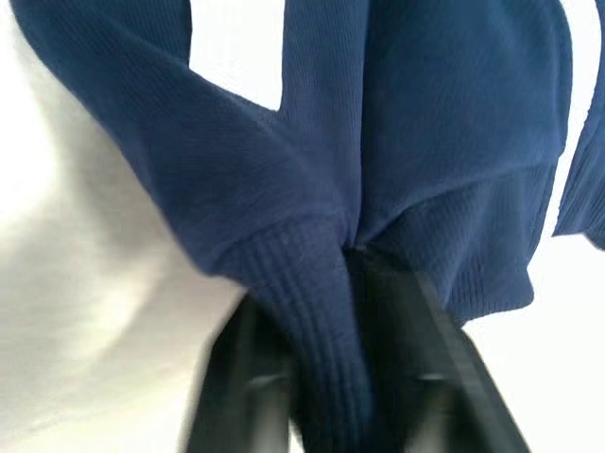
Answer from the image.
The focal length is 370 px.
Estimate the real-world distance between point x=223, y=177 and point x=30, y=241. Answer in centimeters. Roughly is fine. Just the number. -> 6
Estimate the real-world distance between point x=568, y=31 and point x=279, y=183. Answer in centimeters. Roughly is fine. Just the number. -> 10
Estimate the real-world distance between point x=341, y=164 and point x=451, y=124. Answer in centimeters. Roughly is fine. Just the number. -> 3
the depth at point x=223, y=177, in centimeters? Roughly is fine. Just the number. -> 6
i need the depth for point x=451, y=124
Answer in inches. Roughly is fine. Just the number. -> 4
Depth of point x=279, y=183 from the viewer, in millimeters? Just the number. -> 64
